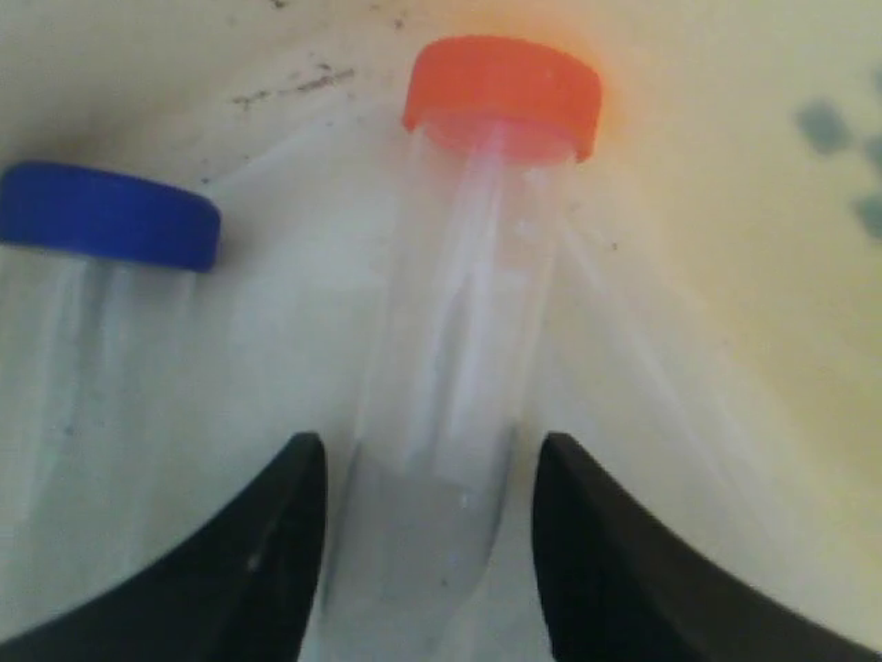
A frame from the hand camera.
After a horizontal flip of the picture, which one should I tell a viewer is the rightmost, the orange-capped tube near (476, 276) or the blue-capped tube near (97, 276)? The blue-capped tube
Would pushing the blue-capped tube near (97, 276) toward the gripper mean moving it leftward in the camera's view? No
